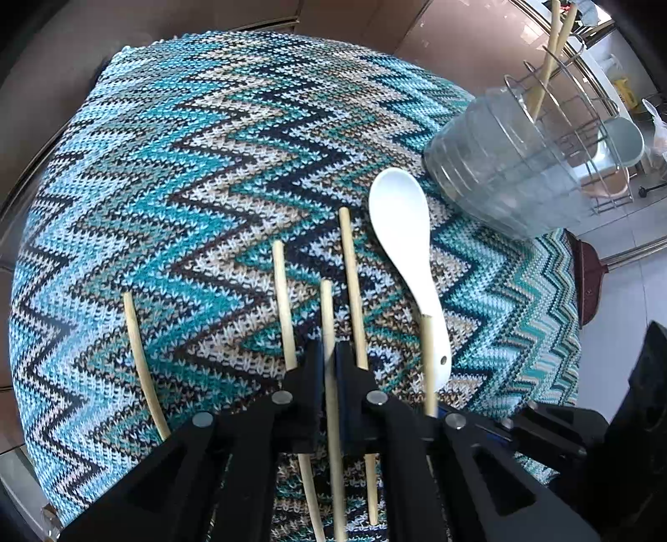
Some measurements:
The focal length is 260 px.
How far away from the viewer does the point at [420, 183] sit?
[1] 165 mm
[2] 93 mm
[1] 165 mm
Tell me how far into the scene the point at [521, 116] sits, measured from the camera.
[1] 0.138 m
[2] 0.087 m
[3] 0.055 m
[2] 0.087 m
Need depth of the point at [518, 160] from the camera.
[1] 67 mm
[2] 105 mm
[2] 105 mm
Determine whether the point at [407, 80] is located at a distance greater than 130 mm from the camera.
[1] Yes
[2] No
[1] Yes
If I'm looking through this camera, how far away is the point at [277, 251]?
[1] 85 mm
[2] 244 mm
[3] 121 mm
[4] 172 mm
[3] 121 mm
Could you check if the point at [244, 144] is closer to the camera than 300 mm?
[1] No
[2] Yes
[2] Yes
